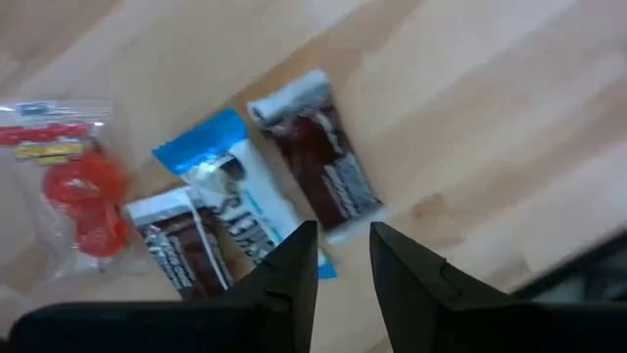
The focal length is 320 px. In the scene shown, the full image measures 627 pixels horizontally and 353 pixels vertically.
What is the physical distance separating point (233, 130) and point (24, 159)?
0.262ft

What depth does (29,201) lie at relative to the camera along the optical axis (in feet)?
0.41

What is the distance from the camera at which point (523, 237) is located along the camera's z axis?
6.78 inches

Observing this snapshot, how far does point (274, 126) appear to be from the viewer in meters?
0.12

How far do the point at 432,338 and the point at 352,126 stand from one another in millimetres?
86

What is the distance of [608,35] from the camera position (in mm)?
127

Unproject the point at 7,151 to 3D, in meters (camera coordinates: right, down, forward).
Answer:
(-0.114, -0.010, 0.116)

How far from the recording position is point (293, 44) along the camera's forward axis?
4.46 inches

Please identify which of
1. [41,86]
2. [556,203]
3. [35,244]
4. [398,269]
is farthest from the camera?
[556,203]

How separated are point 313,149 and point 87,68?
84 millimetres

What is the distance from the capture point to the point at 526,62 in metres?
0.13

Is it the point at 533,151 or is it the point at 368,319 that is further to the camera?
the point at 368,319

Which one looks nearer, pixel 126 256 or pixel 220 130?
pixel 220 130

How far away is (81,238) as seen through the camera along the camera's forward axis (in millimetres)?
132

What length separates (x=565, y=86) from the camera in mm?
135

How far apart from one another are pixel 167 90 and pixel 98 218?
61 mm

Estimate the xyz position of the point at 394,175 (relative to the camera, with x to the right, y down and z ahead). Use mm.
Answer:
(35, -2, 143)
